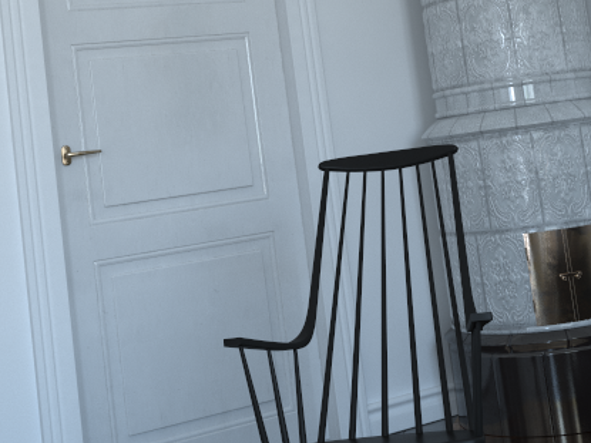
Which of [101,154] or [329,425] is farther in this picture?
[329,425]

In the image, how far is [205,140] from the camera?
4.44 m

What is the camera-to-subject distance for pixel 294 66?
453cm

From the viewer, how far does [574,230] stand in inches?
170

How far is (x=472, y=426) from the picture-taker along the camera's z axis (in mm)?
3073

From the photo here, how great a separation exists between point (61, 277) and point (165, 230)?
0.42 meters

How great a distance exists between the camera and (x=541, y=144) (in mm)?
4282

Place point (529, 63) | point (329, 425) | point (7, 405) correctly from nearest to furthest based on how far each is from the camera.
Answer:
point (7, 405), point (529, 63), point (329, 425)

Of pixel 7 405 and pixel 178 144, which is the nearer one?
pixel 7 405

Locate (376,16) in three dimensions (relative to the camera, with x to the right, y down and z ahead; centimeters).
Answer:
(31, -77, 474)

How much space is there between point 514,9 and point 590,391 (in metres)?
1.30

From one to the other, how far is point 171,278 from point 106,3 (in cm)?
96

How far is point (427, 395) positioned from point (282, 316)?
2.11ft

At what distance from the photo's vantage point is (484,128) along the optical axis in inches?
170

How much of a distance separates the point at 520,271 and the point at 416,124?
2.57 ft

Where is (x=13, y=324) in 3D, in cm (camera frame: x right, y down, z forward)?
(-87, 31, 405)

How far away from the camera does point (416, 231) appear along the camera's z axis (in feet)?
15.8

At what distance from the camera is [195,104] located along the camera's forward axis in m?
4.42

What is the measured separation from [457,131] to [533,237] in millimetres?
439

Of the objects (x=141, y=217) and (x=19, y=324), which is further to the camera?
(x=141, y=217)

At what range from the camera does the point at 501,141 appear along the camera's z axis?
4305mm

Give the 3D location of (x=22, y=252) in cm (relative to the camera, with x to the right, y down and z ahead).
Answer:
(-86, 9, 406)

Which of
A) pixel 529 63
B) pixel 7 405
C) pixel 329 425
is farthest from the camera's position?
pixel 329 425
